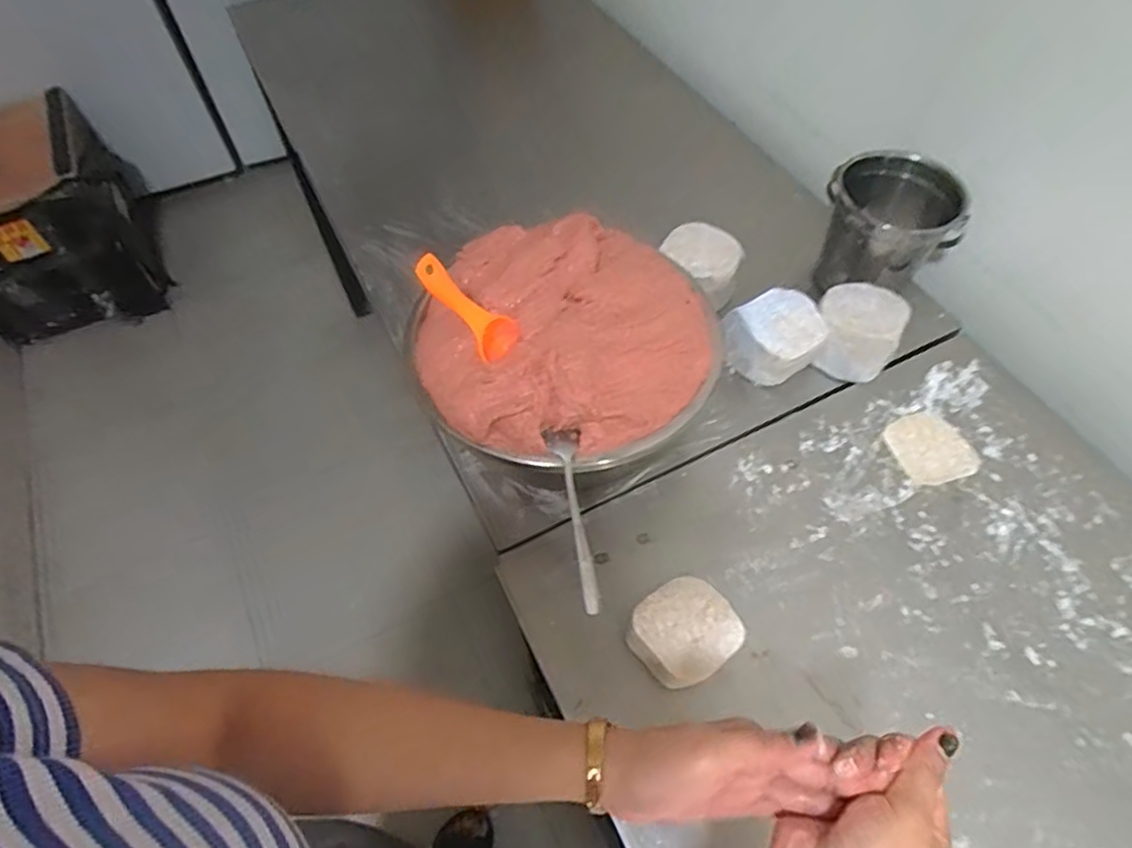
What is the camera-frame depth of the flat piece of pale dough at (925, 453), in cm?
68.4
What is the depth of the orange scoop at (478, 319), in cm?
50.8
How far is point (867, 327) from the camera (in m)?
0.69
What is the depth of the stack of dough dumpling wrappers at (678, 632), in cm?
56.4
